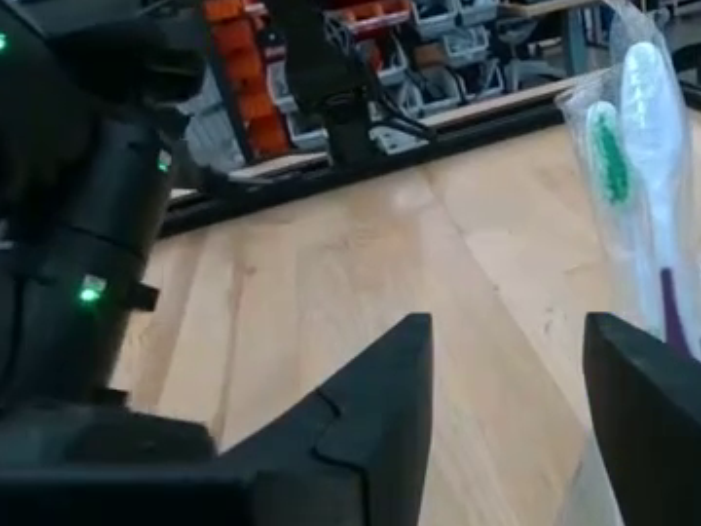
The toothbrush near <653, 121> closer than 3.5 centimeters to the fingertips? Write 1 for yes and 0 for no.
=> 0
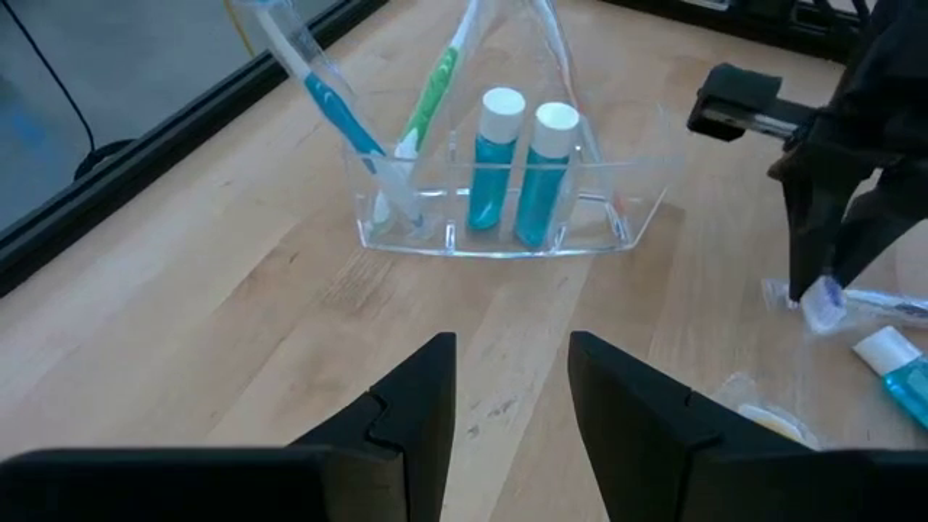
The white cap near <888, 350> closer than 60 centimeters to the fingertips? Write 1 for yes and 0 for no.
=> 1
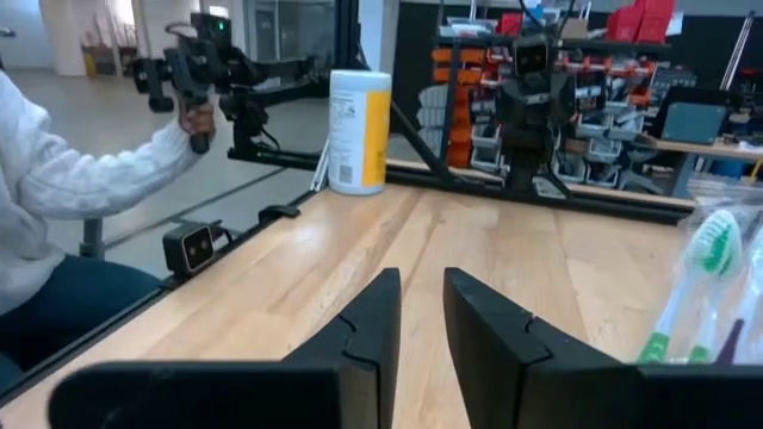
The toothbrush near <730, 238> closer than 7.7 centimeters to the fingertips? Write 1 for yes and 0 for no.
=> 0
